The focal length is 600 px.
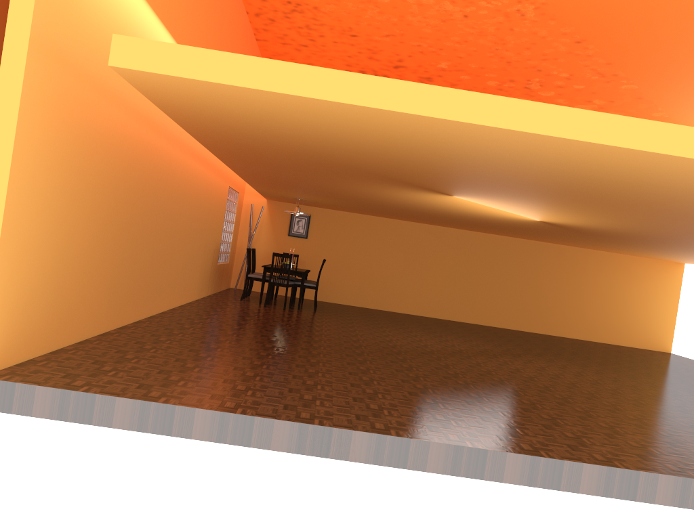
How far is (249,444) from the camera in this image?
126 inches

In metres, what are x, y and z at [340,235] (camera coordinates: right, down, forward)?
(-0.12, -0.45, 11.18)

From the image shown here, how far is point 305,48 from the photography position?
32.5 feet

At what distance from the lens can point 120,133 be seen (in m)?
4.58

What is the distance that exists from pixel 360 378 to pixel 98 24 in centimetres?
307

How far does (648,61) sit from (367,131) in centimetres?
638

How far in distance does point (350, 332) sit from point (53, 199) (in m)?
4.20

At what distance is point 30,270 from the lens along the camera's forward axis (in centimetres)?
351

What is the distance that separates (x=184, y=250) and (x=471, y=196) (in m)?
3.41

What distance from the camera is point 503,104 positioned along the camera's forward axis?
126 inches

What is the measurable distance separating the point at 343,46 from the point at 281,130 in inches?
233

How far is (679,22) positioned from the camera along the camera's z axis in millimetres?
7014

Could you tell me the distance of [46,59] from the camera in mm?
3331

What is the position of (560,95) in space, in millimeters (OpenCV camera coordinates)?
(3690, -2836, 10371)

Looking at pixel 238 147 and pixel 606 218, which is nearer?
pixel 238 147

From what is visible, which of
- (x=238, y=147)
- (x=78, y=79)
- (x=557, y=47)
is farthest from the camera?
(x=557, y=47)

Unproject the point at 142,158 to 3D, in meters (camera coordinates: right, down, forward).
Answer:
(-1.76, -0.88, 5.17)

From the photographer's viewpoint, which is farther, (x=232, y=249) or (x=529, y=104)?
(x=232, y=249)

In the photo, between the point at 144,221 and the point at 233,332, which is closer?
the point at 144,221

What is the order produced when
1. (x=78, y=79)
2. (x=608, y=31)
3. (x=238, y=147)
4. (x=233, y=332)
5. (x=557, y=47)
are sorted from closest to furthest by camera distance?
1. (x=78, y=79)
2. (x=238, y=147)
3. (x=233, y=332)
4. (x=608, y=31)
5. (x=557, y=47)

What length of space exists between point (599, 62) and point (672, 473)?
22.7ft

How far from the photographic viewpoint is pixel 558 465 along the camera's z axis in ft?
10.6

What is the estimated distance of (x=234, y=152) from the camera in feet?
18.5
